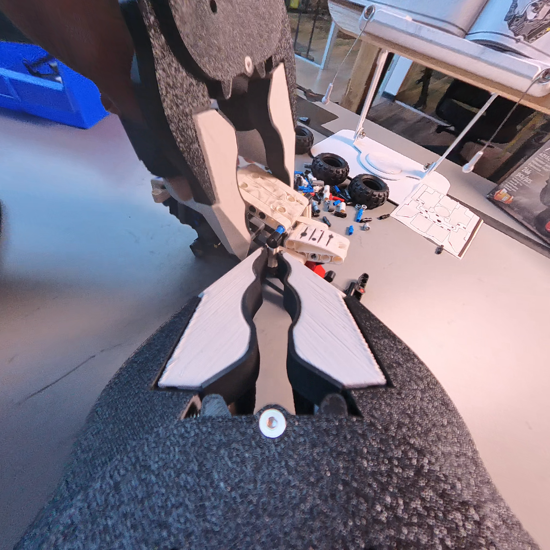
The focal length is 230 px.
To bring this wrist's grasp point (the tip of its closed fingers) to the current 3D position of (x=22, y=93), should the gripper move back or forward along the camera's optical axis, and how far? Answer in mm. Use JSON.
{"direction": "forward", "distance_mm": 115}

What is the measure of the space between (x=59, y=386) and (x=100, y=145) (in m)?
0.291

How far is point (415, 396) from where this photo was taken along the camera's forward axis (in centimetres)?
6.1

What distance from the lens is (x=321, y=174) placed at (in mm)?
330

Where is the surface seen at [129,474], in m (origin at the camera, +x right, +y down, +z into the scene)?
(-0.028, 0.038, 0.044)

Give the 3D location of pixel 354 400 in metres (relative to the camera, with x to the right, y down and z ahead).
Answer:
(0.021, 0.033, 0.060)

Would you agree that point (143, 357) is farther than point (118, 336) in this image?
No

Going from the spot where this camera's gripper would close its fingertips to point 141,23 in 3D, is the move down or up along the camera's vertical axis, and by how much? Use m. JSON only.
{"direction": "up", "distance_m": 0.066}

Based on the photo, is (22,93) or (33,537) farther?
(22,93)

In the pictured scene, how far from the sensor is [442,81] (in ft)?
10.986

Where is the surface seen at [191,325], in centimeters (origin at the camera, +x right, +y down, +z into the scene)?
(-3.0, 1.8, 8.2)

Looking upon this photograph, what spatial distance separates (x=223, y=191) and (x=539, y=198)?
1.632 ft

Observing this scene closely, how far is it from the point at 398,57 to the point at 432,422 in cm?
407.5

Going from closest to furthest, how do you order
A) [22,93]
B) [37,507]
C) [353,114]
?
[37,507], [22,93], [353,114]

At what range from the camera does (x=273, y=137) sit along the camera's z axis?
0.154 meters

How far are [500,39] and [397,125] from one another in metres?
3.021

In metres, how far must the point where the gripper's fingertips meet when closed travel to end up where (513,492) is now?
0.236

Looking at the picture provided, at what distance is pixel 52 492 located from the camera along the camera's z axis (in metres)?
0.122

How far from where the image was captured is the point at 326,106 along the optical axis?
1.752 feet

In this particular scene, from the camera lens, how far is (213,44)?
0.292 ft

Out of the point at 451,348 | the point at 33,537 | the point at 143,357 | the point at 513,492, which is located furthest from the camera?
the point at 451,348

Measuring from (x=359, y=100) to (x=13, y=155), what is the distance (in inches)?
105.08

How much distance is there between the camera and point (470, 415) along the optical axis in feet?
0.612

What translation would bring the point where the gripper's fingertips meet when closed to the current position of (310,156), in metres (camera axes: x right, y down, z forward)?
(0.058, -0.182, 0.231)

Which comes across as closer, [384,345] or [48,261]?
[384,345]

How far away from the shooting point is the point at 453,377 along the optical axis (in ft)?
0.667

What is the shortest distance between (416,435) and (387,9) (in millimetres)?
396
